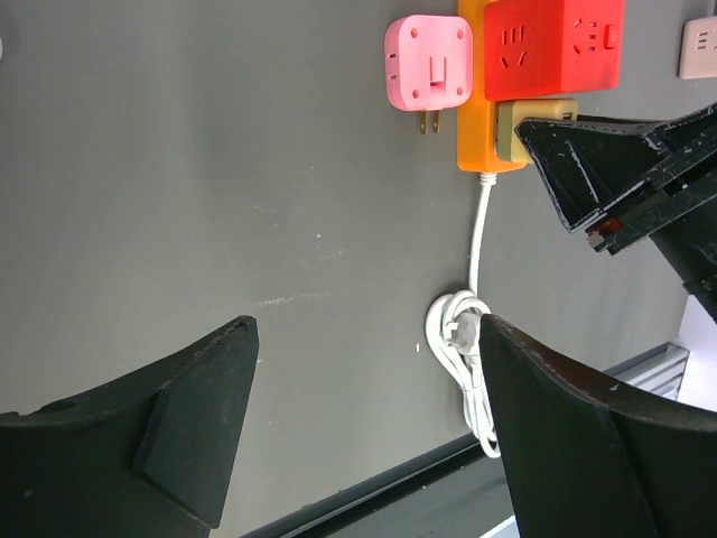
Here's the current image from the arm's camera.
If the pink adapter started tipping sideways toward the plug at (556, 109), which side of the pink adapter, right or left as the camera sees it, would need a brace?
Right.
When the plug and the pink adapter are slid together sideways, which edge of the pink adapter makes contact, right or left?
Right.
Judging by the camera image, is 'the gripper is not to the right of the orange power strip' true or false?
True.
A crop window starts centred on the image; to bring it closer to the orange power strip, should it slide left or right?
Right.
